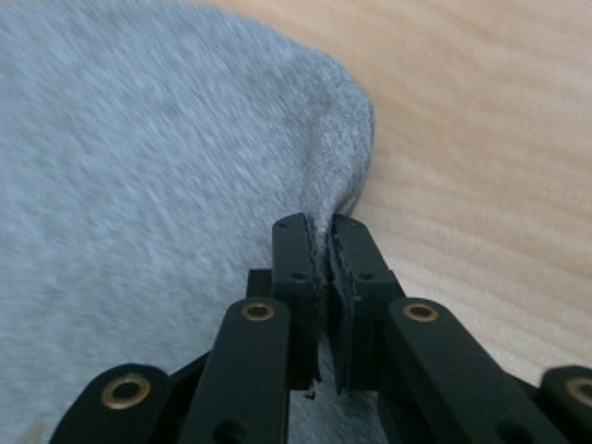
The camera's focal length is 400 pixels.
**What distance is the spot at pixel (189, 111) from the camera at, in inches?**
Somewhere near 5.5 inches.

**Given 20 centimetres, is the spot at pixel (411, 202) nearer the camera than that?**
Yes

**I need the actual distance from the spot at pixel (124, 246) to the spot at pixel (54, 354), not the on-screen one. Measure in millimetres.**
Best guess: 36 millimetres.

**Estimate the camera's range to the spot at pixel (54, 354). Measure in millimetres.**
About 111 millimetres.

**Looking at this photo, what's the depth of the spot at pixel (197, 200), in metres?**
0.122 metres, roughly.

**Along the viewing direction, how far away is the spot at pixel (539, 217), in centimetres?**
I'd say 12.9 centimetres.

